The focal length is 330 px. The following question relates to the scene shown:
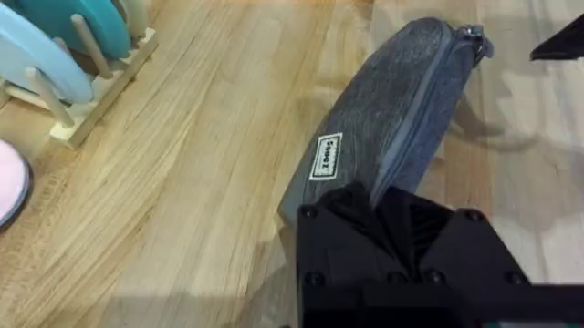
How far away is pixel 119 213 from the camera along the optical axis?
0.770 feet

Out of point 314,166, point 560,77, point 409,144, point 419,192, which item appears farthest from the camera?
point 560,77

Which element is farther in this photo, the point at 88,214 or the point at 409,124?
the point at 88,214

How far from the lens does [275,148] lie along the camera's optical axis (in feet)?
0.927

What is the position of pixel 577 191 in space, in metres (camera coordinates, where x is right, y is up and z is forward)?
(0.280, -0.024, 0.324)

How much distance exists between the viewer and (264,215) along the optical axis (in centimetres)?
25.4

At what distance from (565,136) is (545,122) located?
0.024 metres

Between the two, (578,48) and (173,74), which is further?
(173,74)

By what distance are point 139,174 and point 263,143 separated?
0.327ft

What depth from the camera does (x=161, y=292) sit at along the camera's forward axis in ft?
0.714

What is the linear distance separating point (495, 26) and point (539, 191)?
0.756ft

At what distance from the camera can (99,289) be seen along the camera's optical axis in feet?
0.694

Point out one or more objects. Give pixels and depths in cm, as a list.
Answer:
- small white label [326,156]: 22.3 cm
- bag [392,118]: 20.9 cm

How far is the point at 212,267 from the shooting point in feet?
0.755

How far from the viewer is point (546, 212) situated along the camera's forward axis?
30.5cm

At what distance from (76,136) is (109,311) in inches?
5.00

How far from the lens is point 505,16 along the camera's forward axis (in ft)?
1.437

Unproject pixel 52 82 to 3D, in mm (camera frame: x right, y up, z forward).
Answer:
(-148, 53, 207)
